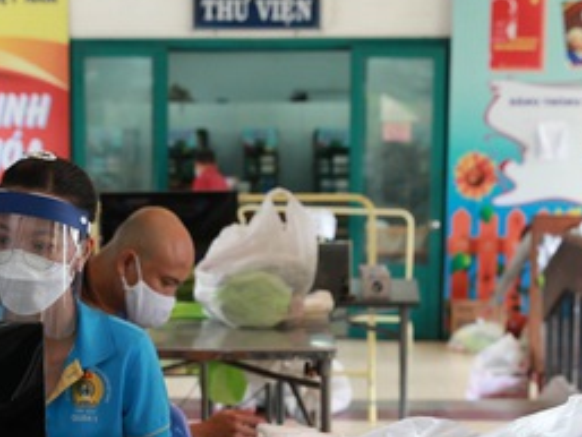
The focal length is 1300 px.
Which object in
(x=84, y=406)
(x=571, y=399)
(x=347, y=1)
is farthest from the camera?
(x=347, y=1)

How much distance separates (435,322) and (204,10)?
10.1ft

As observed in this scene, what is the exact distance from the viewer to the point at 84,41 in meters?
10.4

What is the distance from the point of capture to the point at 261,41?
10410 mm

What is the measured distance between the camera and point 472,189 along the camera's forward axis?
10.4 meters

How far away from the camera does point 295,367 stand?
5695mm

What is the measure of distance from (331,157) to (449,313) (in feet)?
5.27

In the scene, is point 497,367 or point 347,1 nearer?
point 497,367

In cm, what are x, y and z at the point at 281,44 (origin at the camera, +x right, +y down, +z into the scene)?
(-7, -137, 1045)

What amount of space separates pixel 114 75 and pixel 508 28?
3.12m

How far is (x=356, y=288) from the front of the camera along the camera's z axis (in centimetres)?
568

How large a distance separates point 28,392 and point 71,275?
0.51 metres

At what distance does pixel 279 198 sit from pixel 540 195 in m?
5.72

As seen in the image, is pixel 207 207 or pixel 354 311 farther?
pixel 354 311

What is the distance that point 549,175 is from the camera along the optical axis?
1035 cm

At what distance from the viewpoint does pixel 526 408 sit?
5.79 metres

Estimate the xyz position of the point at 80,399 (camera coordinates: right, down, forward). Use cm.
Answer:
(-36, 31, 220)

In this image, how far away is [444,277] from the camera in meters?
10.4

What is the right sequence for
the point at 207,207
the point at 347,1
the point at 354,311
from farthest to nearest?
the point at 347,1, the point at 354,311, the point at 207,207

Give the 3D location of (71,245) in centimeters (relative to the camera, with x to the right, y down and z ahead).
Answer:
(-36, 4, 211)

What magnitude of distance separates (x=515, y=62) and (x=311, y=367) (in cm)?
612

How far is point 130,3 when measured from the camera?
10340 mm
